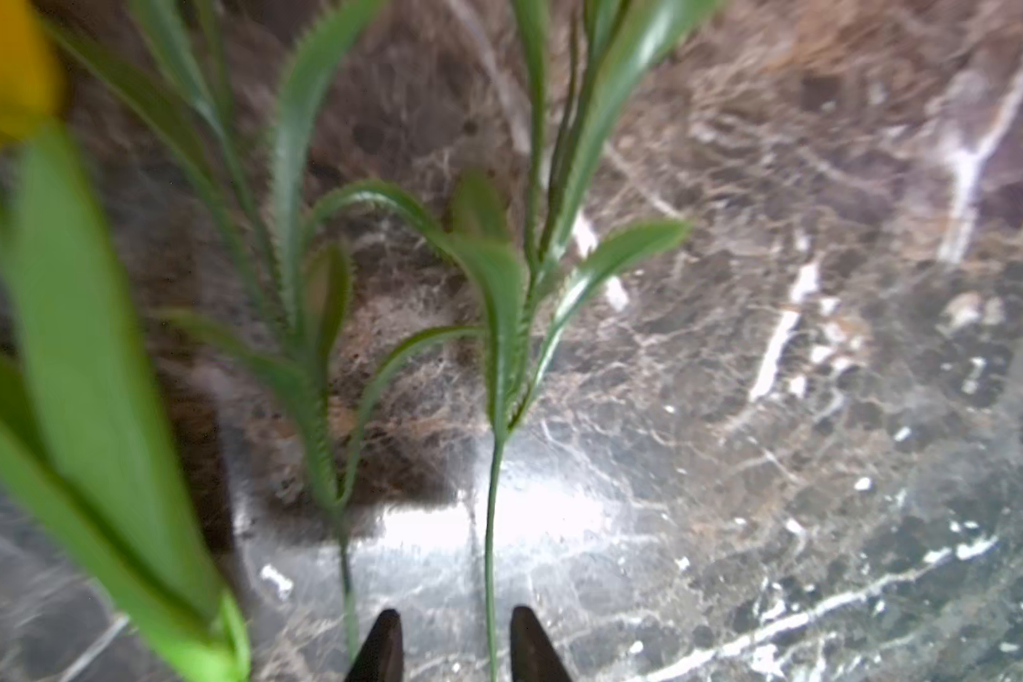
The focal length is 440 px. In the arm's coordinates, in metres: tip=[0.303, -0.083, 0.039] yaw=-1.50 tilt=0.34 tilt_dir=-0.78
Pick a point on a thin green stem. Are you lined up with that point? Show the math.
Thin green stem: pixel (489, 544)
Spot straight below the gripper: (429, 558)
Error right in the image ≈ 0.017 m
Error up in the image ≈ 0.002 m
Image right, in the arm's axes = (cos(yaw), sin(yaw)) = (cos(-1.50), sin(-1.50)) = (0.071, -0.997)
Image up, in the arm's axes = (-sin(yaw), cos(yaw)) = (0.997, 0.071)
Move = error right * image right + error up * image up = 0.017 * (0.071, -0.997) + 0.002 * (0.997, 0.071) = (0.003, -0.017) m
New position = tip + move = (0.303, -0.083) + (0.003, -0.017) = (0.306, -0.100) m
Distance to move = sqrt(0.003^2 + (-0.017)^2) = 0.017 m
Lined up (within 0.02 m)? 0.017 < 0.02, so yes
